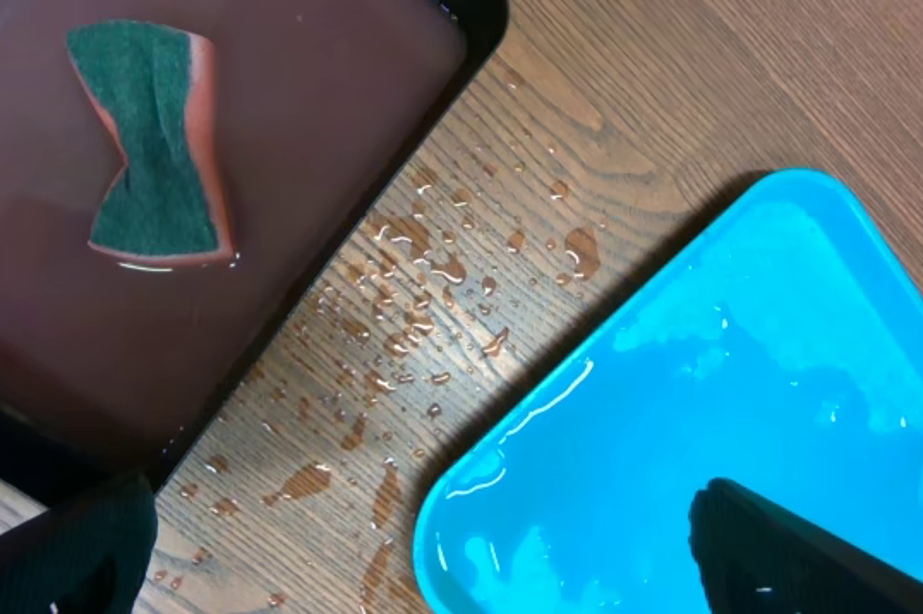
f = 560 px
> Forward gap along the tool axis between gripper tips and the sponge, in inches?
approximately 6.2 inches
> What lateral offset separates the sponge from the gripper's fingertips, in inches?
left by 4.2 inches
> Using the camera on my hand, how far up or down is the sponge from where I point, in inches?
up by 2.5 inches
